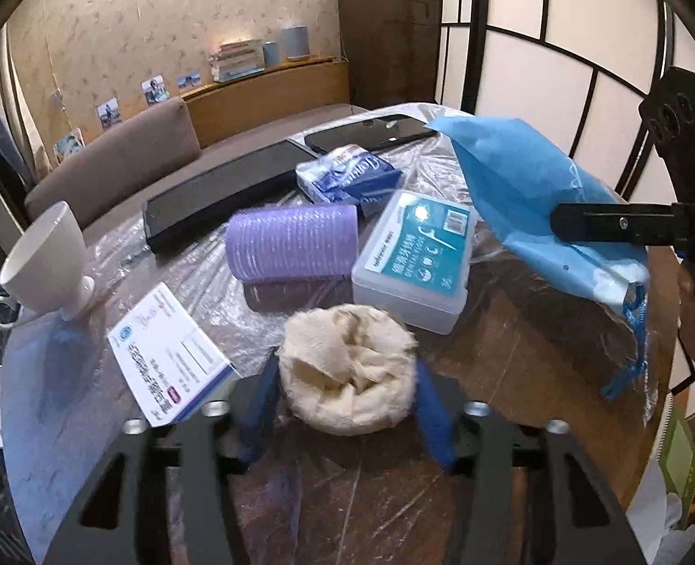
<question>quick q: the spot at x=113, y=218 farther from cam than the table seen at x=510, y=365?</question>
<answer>yes</answer>
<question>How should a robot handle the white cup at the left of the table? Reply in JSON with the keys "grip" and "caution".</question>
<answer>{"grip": "hold it gently but securely around the body", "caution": "it may be breakable, so avoid squeezing hard or knocking it off the table edge"}</answer>
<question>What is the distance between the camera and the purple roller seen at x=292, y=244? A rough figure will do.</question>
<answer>about 0.15 m</answer>
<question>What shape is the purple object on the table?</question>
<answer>It is a cylinder.</answer>
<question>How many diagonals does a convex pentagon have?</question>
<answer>A convex pentagon has five diagonals.</answer>
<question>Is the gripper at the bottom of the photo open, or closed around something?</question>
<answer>It is closed around a crumpled beige item, with its jaws held apart by it.</answer>
